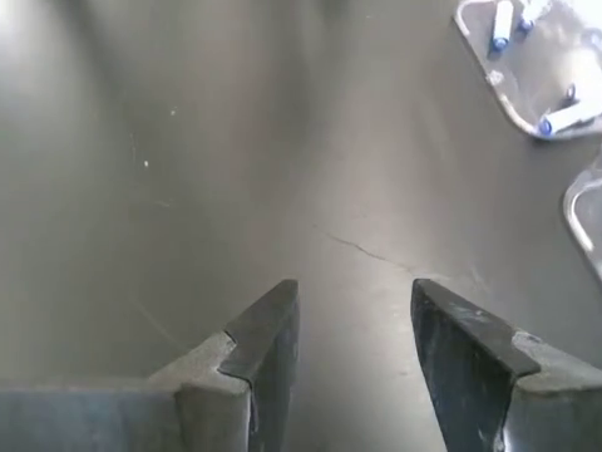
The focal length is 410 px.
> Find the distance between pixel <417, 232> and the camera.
23.0 centimeters
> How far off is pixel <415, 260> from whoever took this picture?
22.2 centimeters
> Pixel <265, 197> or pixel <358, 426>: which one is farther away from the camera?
Pixel <265, 197>
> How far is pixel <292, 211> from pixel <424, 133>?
10.3 centimeters
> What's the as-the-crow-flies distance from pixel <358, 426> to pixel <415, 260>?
9.0 centimeters
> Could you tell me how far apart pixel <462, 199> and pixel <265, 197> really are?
11.7 centimeters
